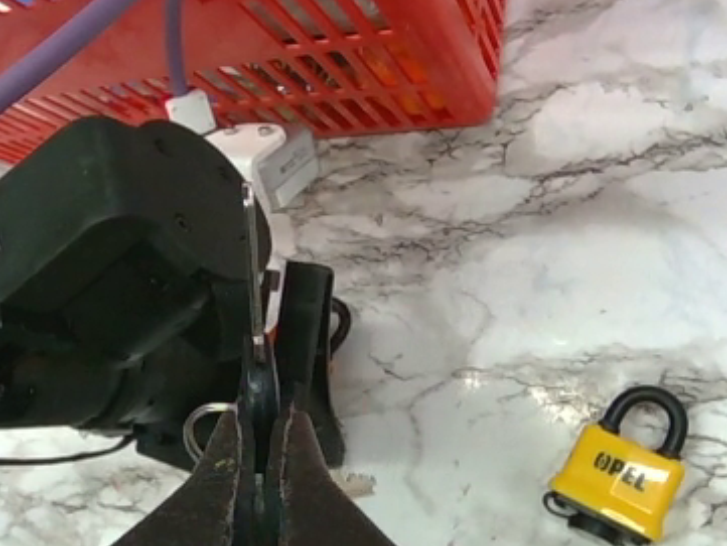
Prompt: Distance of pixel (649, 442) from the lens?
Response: approximately 36 centimeters

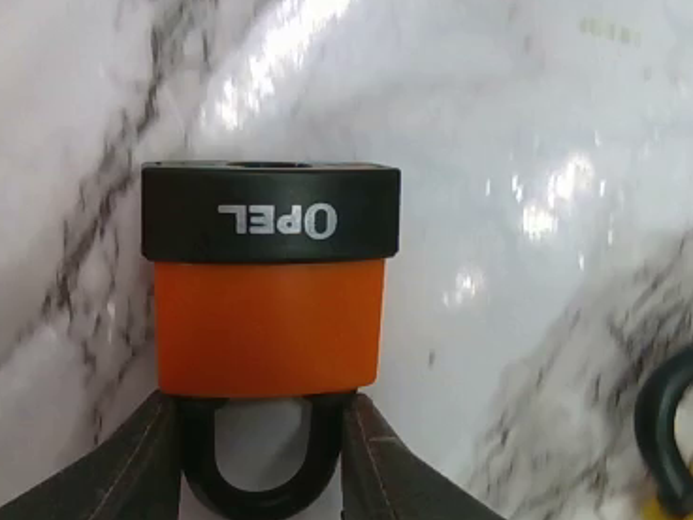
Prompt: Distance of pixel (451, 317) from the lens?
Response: approximately 16 centimeters

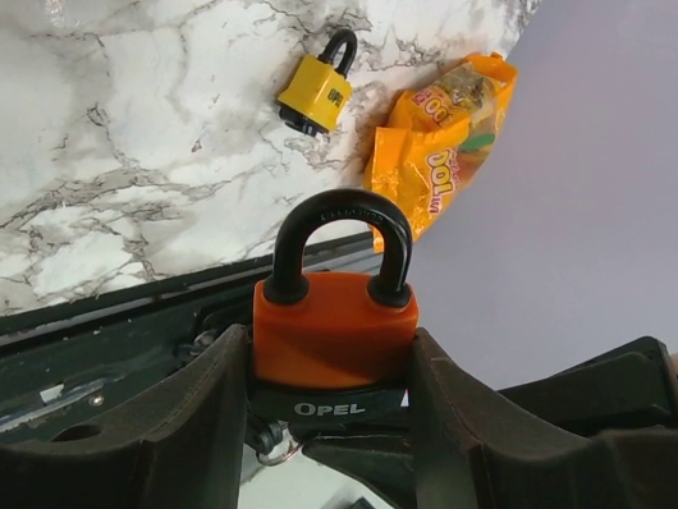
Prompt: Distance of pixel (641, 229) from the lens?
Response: approximately 58 centimeters

